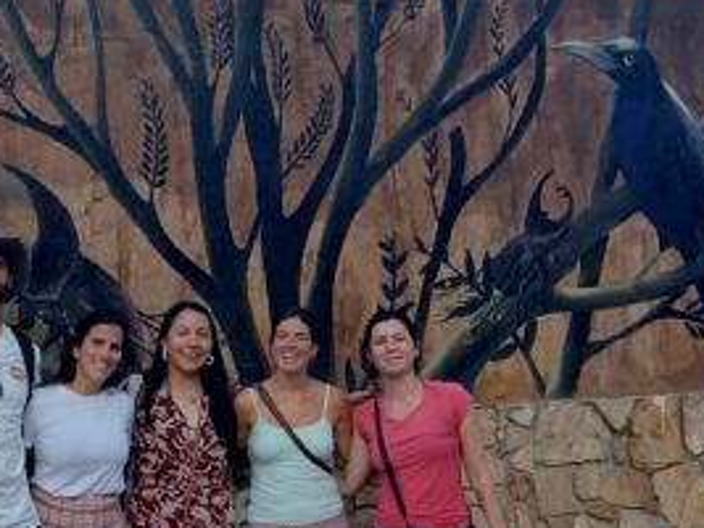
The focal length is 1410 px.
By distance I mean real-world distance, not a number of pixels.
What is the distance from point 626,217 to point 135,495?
2.54 m

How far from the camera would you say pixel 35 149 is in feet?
16.2

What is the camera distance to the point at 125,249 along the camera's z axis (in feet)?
16.6

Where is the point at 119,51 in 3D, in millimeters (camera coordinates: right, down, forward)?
(-857, -782, 5136)

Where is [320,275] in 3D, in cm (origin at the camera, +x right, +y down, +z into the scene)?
(-13, 4, 539)

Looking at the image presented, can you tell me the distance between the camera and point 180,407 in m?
4.44

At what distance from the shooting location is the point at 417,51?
5654mm

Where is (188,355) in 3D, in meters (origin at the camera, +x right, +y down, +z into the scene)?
(-0.52, 0.28, 4.40)

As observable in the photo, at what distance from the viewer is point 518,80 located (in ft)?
19.1

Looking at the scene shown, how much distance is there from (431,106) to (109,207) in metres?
1.38

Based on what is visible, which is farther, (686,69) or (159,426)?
(686,69)

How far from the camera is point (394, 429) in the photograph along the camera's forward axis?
14.7 ft

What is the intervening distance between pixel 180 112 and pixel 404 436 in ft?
5.11

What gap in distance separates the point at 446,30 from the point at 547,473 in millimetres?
1769

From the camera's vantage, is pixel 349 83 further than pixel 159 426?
Yes

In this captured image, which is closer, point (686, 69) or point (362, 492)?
point (362, 492)

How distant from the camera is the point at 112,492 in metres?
4.29

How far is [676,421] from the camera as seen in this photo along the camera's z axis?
5903 millimetres

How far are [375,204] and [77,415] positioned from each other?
67.2 inches

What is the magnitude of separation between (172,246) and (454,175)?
1.19m

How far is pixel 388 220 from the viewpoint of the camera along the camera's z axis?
5.52m
